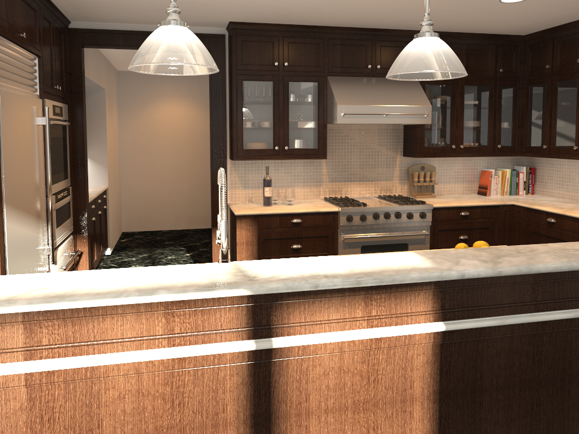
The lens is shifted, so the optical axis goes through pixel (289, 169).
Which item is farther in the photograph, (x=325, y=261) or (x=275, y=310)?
(x=325, y=261)

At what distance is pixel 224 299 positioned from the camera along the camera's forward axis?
160cm

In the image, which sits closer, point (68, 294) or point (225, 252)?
point (68, 294)

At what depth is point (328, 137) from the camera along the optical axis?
509 cm

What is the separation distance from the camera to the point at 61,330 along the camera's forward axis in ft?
4.94

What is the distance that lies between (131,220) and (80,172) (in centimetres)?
369

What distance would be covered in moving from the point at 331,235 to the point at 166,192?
4.41 meters

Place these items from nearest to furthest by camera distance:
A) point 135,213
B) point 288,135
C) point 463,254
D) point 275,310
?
point 275,310 < point 463,254 < point 288,135 < point 135,213

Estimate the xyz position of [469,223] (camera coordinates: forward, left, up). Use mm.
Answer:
(4844, -1748, -521)

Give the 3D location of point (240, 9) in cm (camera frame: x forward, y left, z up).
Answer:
(407, 40, 130)

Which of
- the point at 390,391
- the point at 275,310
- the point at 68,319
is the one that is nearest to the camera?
the point at 68,319

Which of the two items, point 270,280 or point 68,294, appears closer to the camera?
point 68,294

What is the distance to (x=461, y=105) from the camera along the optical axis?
507cm

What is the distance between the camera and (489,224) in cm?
489

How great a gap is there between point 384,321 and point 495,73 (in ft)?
13.5

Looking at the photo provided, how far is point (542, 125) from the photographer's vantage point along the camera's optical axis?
4953 mm

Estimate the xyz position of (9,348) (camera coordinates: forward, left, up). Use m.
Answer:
(1.48, 0.83, -0.53)

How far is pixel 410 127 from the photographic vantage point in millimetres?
5116

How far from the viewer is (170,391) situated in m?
1.59

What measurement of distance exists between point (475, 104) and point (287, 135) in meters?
2.00

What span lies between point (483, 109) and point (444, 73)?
3.32 meters

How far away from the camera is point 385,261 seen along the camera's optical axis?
1.90 meters

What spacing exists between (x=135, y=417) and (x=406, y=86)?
3.96 meters
